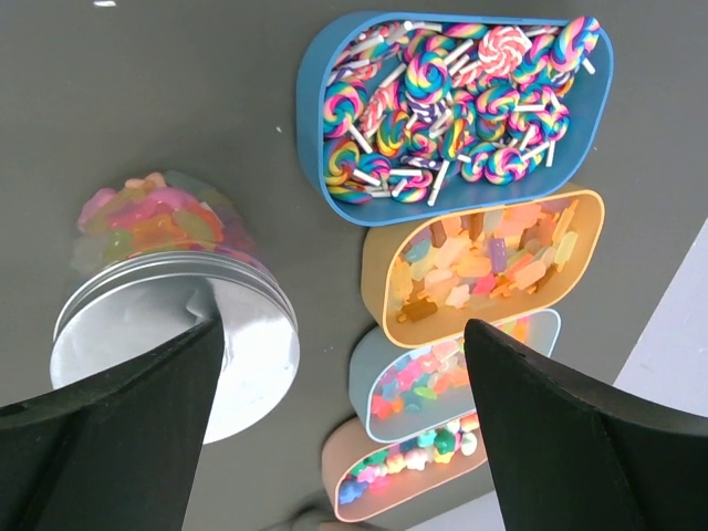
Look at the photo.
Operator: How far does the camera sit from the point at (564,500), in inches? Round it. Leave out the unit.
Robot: 3
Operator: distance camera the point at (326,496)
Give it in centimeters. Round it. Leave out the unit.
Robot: 43
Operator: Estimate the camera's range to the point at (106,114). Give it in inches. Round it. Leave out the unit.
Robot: 8
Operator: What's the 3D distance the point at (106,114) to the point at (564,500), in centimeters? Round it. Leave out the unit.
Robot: 22
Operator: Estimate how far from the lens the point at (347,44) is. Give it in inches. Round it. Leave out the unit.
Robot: 8
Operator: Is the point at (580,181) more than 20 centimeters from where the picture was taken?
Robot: yes
